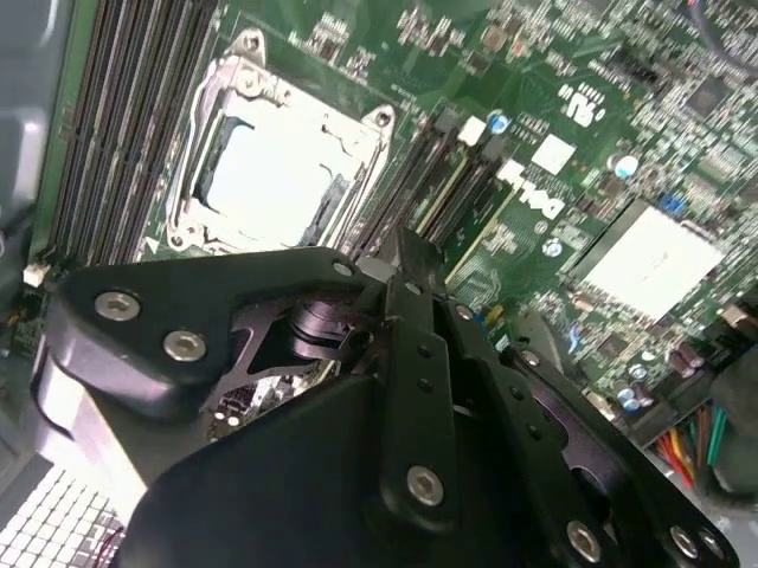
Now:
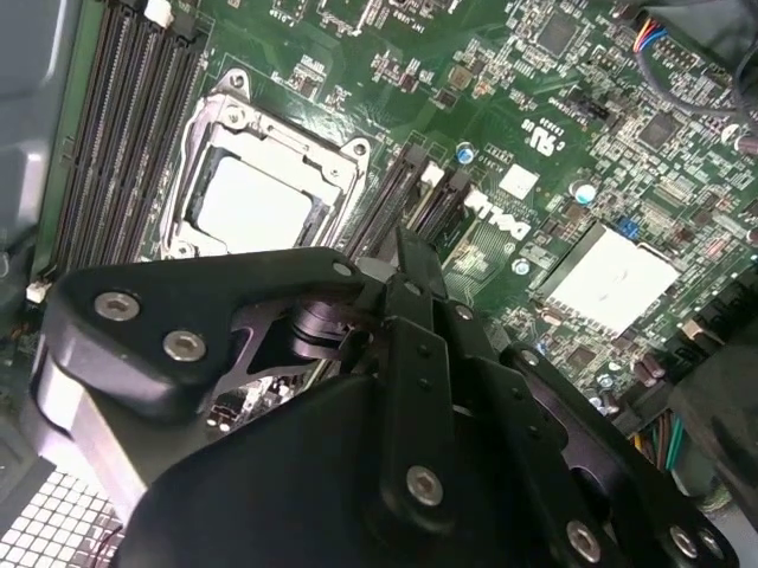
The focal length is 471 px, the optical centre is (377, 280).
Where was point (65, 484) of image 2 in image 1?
[64, 482]
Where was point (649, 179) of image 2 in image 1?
[694, 151]
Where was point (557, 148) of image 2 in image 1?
[596, 117]
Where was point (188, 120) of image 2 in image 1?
[198, 86]
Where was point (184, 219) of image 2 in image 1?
[192, 196]
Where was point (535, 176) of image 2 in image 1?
[572, 149]
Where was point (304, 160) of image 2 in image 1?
[323, 130]
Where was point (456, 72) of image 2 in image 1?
[489, 33]
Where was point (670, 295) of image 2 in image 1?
[712, 279]
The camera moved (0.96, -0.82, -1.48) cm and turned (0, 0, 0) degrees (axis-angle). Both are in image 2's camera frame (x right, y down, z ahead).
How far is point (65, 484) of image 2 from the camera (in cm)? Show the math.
In image 1: (64, 482)
Lens distortion: small
With the camera's turn undone = (64, 482) rotated by (0, 0, 0) degrees = (64, 482)
Shift in y = 482 − 484 = -2 px, too small to triangulate
Estimated depth ≈ 23.8 cm
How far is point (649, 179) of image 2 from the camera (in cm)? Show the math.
In image 1: (694, 151)
Lens distortion: small
With the camera's turn undone = (694, 151) rotated by (0, 0, 0) degrees = (694, 151)
Shift in x = 694 − 649 = 45 px
Pixels from centre = 694 − 377 = 317 px
Depth = (focal length × move right − pixels from centre × move ahead) ÷ shift = (471 × 0.96 − 317 × (-1.48)) ÷ 45 = (452.16 − (-469.16)) ÷ 45 = 921.32 ÷ 45 = 20.5 cm
